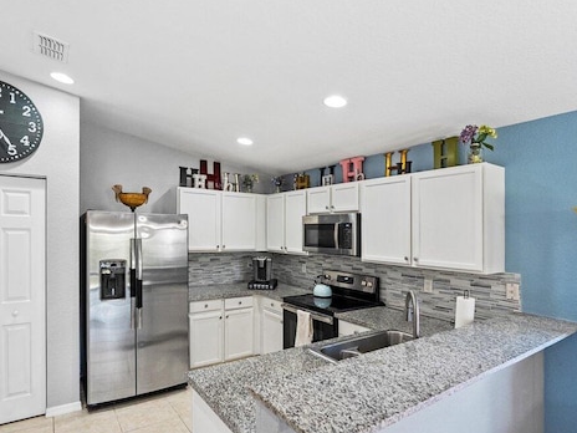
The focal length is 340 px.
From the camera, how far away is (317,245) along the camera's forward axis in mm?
3638

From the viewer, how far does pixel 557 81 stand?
6.57ft

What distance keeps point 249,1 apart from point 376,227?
2.07 m

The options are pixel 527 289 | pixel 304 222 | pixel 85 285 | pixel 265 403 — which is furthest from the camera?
pixel 304 222

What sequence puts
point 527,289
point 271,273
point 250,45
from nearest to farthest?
point 250,45 → point 527,289 → point 271,273

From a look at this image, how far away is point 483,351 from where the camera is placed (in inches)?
62.0

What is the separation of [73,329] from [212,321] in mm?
1361

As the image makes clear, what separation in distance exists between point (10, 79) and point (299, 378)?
320 cm

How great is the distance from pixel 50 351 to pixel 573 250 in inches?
155

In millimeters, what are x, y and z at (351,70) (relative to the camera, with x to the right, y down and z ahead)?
(360, -850, 2078)

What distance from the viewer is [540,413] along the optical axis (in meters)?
2.31

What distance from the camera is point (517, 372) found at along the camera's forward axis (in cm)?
210

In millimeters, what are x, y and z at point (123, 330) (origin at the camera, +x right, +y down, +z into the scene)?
(-1503, 1037, 3009)

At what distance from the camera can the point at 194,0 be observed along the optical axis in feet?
5.45

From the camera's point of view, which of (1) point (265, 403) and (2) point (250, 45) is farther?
(2) point (250, 45)

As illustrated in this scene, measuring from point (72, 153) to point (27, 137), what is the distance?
33cm

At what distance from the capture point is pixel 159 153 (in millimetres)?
4071

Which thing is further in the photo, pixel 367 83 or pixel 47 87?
pixel 47 87

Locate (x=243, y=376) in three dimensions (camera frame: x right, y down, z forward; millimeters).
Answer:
(-215, 745, 1564)

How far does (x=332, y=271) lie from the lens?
3817 millimetres

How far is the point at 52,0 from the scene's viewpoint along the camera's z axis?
1788mm

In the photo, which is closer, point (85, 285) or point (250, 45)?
point (250, 45)

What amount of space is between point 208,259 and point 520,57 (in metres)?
3.60
